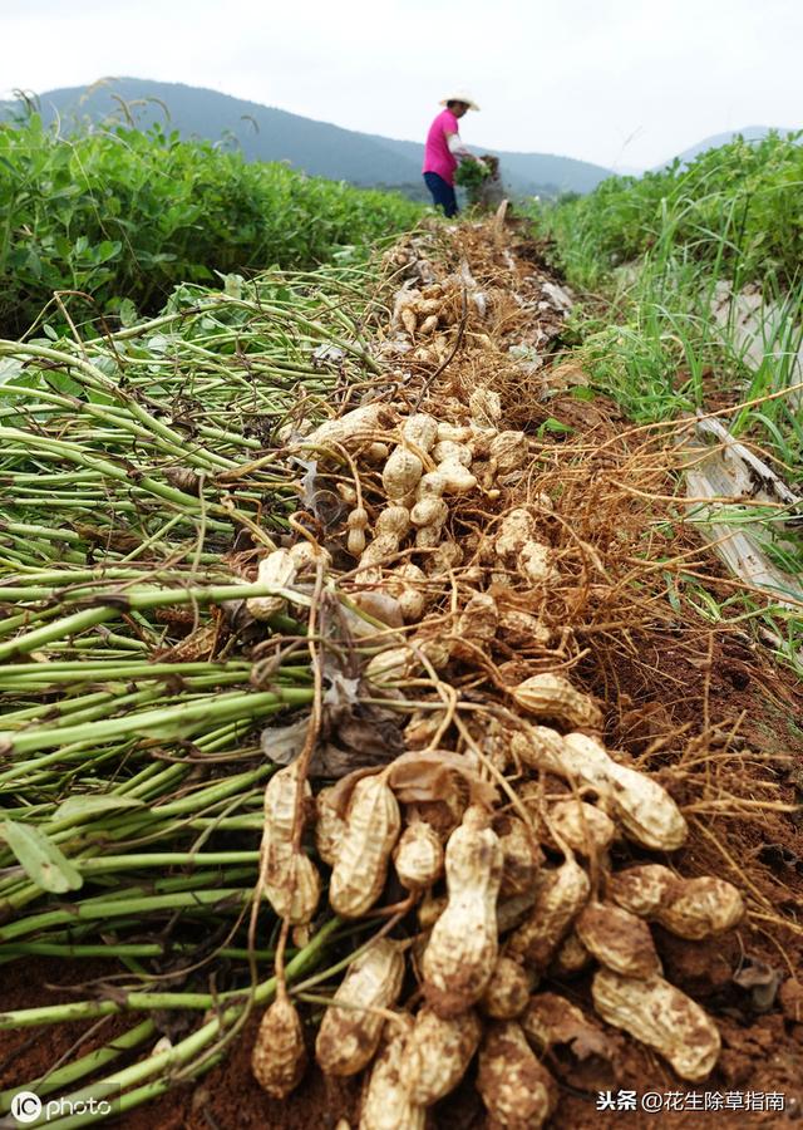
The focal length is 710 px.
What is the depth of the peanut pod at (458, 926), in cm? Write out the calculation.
Opposite edges: (486, 814), (442, 1018)
Real size: about 5.1 cm
Size in the image = sqrt((486 - 442)^2 + (1018 - 814)^2) = 209 px
Distance = focal length * real size / size in the image = 710 * 5.1 / 209 = 17.3 cm
